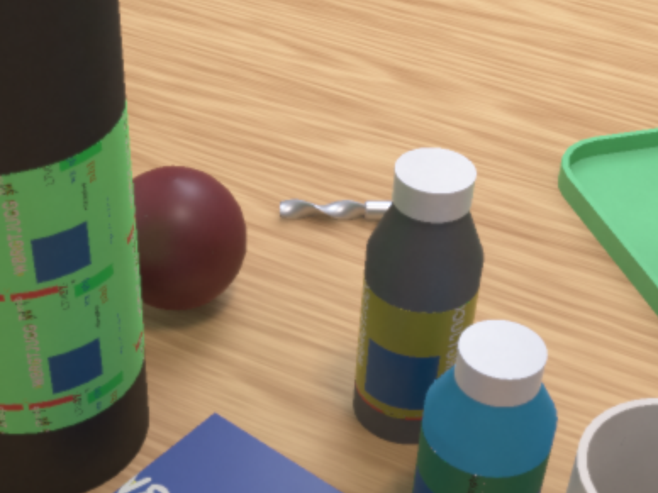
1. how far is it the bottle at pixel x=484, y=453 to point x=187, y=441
119 mm
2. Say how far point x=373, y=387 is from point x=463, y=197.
96 mm
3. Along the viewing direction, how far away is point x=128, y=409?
463 mm
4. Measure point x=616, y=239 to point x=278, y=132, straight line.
204 mm
